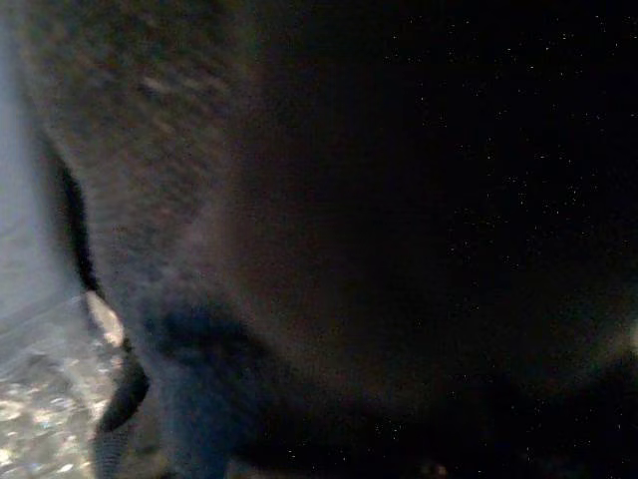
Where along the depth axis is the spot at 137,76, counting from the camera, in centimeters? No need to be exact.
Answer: Somewhere near 5 cm.
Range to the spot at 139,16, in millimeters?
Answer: Maybe 40 mm.
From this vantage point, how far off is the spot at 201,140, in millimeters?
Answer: About 52 mm.
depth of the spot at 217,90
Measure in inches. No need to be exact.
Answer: Roughly 2 in from the viewpoint.
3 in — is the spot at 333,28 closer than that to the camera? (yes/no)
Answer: yes
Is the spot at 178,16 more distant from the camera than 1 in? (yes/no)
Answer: yes
